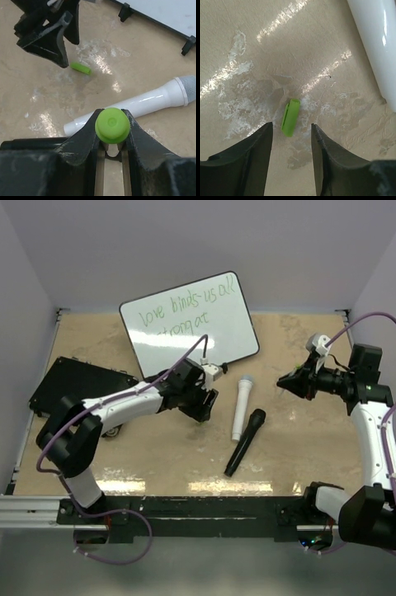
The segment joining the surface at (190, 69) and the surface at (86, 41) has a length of 216 millimeters.
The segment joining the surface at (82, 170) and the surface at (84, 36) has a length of 443 millimeters.
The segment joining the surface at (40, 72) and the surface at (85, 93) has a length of 107 millimeters.
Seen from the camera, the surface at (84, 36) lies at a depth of 472 millimeters.
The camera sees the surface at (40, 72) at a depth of 460 millimeters.
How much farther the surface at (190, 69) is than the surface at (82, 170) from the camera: 345 millimeters.
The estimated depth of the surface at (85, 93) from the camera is 423 millimeters.
